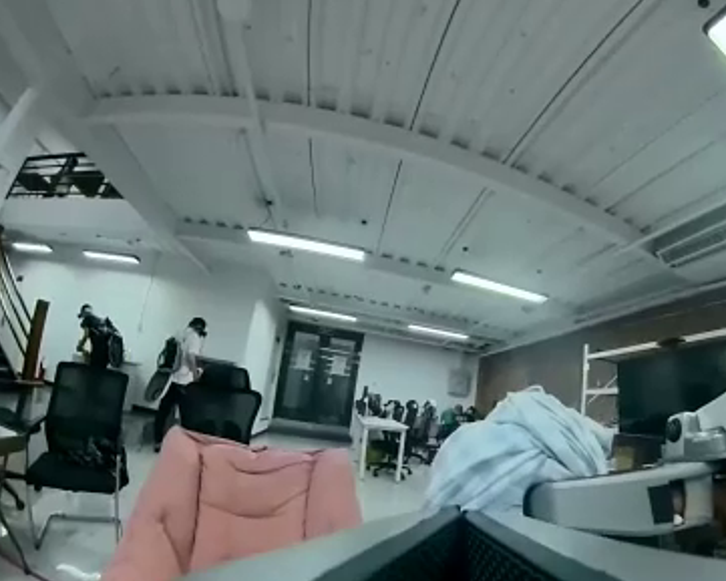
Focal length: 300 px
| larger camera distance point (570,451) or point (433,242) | Point (433,242). |
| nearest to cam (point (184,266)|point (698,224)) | Point (698,224). |
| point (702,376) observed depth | 4.3 feet. |
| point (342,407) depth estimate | 17.3 feet. |
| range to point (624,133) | 5.0 feet. |
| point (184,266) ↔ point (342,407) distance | 11.9 feet. |
